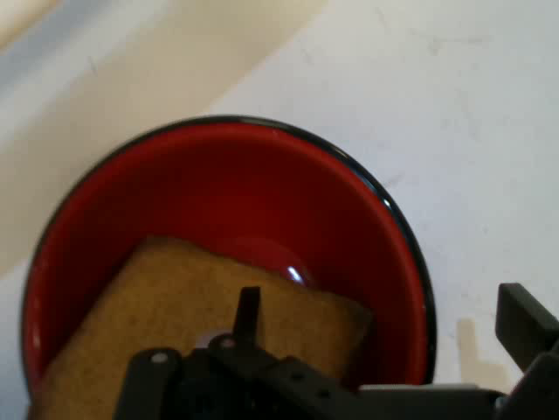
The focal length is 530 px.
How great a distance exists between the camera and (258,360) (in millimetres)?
123

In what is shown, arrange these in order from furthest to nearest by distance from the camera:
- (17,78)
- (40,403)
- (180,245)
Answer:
1. (17,78)
2. (180,245)
3. (40,403)

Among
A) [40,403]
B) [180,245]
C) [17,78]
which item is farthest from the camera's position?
[17,78]

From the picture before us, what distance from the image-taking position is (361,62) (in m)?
0.265

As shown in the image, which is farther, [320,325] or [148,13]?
[148,13]

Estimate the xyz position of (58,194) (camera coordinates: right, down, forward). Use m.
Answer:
(-0.114, -0.008, 0.273)

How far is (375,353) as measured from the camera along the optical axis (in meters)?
0.212

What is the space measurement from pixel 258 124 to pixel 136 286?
83 millimetres

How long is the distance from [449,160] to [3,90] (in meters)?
0.235

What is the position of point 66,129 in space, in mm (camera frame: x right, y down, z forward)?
(-112, -42, 279)

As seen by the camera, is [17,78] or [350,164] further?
[17,78]

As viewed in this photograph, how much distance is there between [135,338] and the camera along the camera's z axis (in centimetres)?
20.5

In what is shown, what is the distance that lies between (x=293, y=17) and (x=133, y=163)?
123 mm

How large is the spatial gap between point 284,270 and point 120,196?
82 mm

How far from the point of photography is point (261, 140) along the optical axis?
20.3cm

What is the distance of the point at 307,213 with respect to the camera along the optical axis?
0.755 feet

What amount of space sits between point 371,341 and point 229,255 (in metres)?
0.078

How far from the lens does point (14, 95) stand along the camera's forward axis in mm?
286

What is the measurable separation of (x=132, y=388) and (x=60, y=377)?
9.8 cm

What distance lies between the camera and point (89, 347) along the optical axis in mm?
199

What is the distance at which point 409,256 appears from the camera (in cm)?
19.2

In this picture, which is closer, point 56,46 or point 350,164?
point 350,164

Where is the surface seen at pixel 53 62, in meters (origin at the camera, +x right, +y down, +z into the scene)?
(-0.121, -0.079, 0.286)
